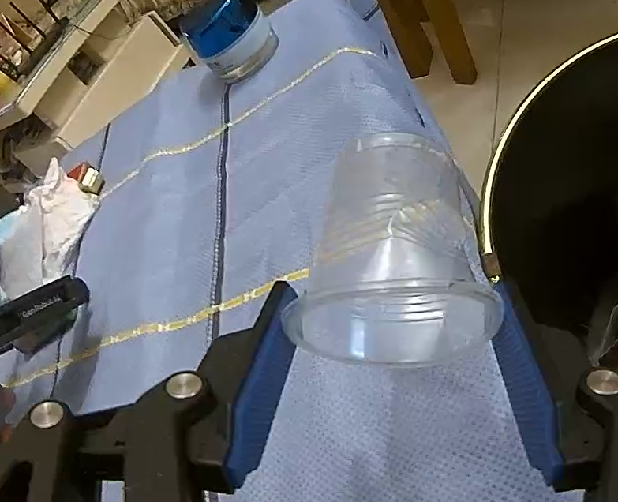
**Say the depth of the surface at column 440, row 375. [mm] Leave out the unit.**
167

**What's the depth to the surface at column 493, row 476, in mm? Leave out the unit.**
139

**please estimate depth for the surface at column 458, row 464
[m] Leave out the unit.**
0.148

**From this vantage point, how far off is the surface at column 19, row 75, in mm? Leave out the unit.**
1298

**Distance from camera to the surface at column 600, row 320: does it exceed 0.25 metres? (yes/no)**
yes

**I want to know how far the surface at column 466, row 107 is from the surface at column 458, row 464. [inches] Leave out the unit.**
33.1

